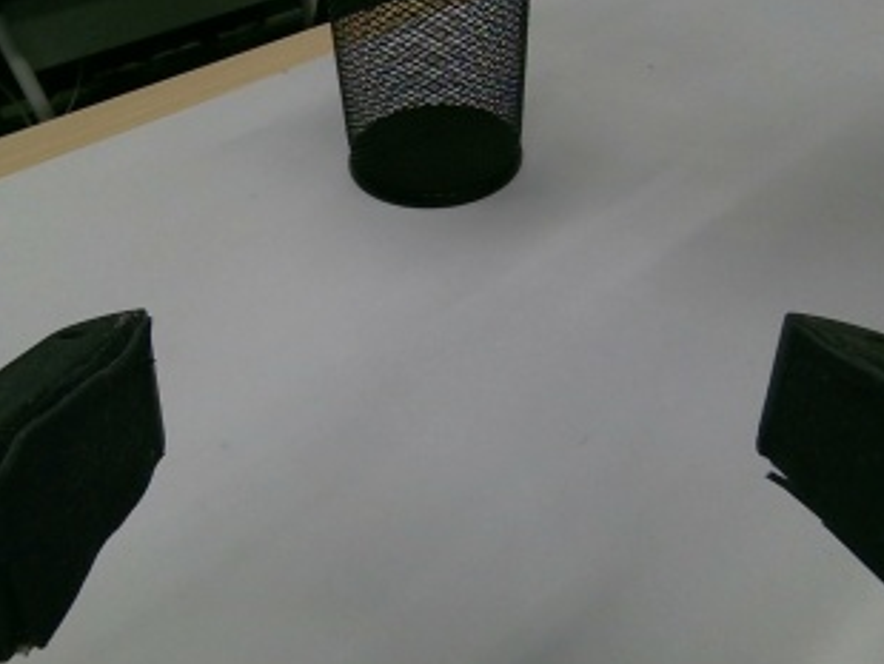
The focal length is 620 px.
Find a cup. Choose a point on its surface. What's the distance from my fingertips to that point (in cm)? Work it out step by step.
Where the fingertips would meet: at (472, 342), depth ≈ 11.2 cm
Cup: at (432, 98), depth ≈ 24.2 cm
Forward = object depth - fingertip depth = 24.2 - 11.2 = 13.0 cm
Right of the fingertips ≈ -0.4 cm
Down from the fingertips ≈ -9.3 cm
Distance = sqrt(forward^2 + right^2 + down^2) = sqrt(13.0^2 + (-0.4)^2 + (-9.3)^2) = 16.0 cm
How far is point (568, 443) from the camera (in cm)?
18.9
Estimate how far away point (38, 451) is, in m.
0.064
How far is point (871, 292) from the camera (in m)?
0.224
